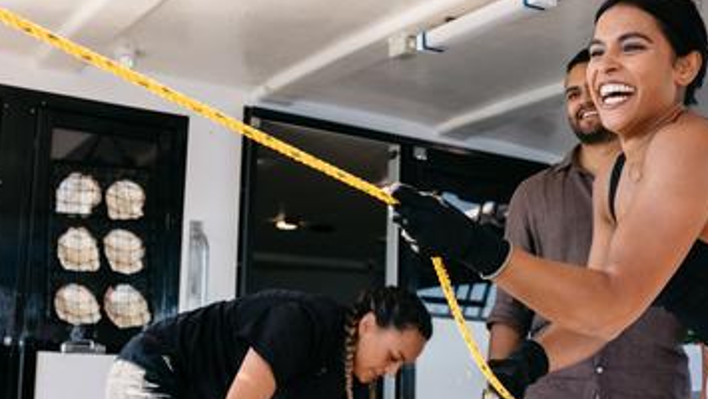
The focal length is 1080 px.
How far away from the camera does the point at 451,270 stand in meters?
5.96

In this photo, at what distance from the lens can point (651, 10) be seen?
175cm

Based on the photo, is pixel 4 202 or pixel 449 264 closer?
pixel 4 202

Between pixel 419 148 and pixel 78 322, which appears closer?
pixel 78 322

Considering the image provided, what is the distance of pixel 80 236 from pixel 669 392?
2.95 meters

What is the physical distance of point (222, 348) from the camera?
10.2ft

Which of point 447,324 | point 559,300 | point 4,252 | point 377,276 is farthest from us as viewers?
point 377,276

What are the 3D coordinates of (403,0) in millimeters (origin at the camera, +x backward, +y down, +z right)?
(-4227, -774, 197)

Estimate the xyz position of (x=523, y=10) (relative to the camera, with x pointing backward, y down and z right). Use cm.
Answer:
(-395, -69, 62)

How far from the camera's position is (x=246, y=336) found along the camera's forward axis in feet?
9.78

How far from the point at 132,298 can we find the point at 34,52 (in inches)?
46.2

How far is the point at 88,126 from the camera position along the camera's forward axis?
202 inches

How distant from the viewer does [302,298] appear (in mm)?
3073

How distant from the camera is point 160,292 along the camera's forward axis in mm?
5089

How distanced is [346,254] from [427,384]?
16.3 ft

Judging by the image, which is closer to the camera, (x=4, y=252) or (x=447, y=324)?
(x=4, y=252)

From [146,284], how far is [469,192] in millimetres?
1986

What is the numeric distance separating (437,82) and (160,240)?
1515mm

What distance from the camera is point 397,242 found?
5660 millimetres

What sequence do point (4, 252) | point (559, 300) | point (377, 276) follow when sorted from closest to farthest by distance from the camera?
point (559, 300) → point (4, 252) → point (377, 276)

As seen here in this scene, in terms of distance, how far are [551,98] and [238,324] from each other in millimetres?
2700

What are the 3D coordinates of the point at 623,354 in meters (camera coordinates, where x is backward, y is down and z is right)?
(-2.95, 0.43, 0.75)

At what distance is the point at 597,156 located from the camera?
3107 millimetres
